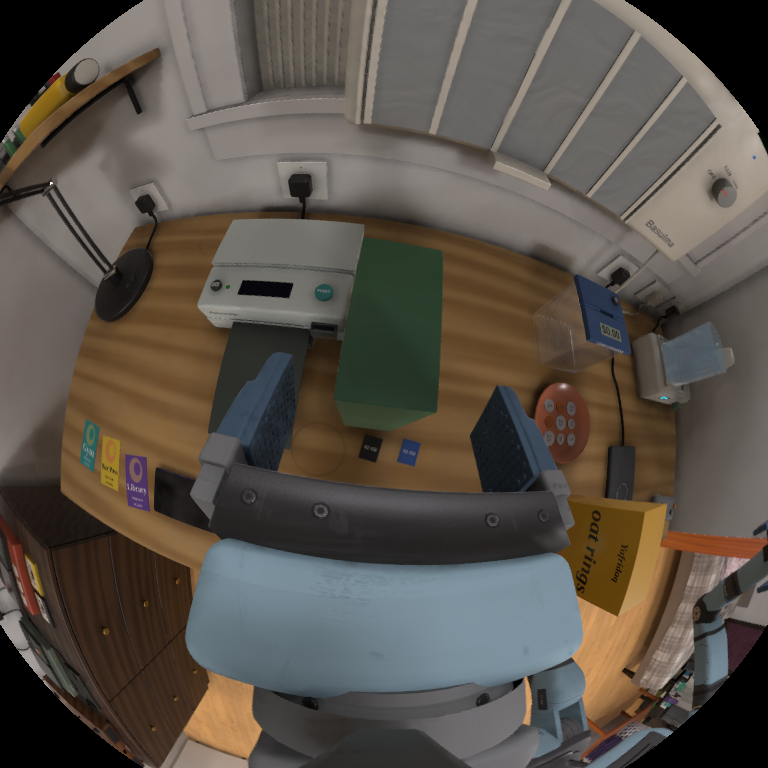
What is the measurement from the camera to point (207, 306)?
0.283 metres

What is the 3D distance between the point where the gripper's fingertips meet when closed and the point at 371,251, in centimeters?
11.1

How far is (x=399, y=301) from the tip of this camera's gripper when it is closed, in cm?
7.2

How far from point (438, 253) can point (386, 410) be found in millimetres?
119

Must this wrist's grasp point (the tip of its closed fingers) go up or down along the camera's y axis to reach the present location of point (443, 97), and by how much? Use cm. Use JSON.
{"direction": "up", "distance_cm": 23.5}

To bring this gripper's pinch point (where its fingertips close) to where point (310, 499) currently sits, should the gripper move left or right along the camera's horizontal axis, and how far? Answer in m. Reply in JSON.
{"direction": "left", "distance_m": 0.021}

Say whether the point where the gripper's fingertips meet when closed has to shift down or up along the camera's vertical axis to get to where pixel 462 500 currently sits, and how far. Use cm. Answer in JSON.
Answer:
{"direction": "down", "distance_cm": 2.3}

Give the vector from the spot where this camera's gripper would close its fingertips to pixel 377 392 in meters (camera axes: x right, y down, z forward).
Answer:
(-0.008, -0.003, 0.023)

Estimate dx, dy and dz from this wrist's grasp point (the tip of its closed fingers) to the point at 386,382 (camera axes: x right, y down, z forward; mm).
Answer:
(-2, -9, 25)

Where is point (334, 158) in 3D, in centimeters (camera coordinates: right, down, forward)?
(-7.6, -34.5, 31.4)

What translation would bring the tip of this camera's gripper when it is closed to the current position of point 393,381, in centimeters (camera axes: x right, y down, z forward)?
(0.2, -0.9, 2.6)

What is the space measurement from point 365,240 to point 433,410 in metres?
0.128

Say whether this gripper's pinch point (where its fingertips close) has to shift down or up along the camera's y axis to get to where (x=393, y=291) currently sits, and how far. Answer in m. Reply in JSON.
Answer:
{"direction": "up", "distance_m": 0.068}

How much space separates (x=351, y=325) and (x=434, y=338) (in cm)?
5.2

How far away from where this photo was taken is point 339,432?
0.341m

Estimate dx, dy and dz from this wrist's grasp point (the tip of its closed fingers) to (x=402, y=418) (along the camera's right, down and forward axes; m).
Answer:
(0.010, 0.017, 0.068)

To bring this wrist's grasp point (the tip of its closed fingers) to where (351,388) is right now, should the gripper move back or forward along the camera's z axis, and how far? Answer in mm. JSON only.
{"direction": "forward", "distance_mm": 22}

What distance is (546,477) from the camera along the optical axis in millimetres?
80

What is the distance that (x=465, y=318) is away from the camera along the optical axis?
40.0 cm

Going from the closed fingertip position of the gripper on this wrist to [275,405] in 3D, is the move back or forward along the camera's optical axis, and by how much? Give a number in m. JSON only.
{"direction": "back", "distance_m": 0.034}
